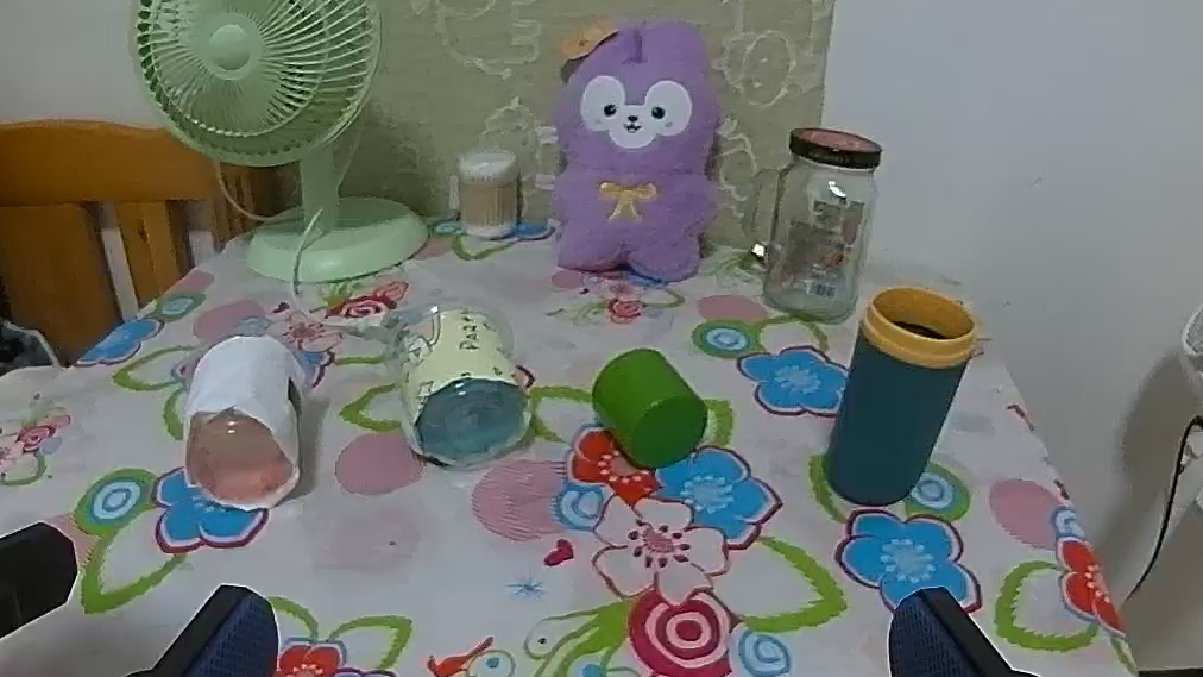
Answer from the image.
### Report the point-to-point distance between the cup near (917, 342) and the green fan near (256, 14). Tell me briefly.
Straight-line distance, the cup near (917, 342) to the green fan near (256, 14): 18.7 inches.

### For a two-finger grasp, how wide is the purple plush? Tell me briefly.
The true width of the purple plush is 4.8 inches.

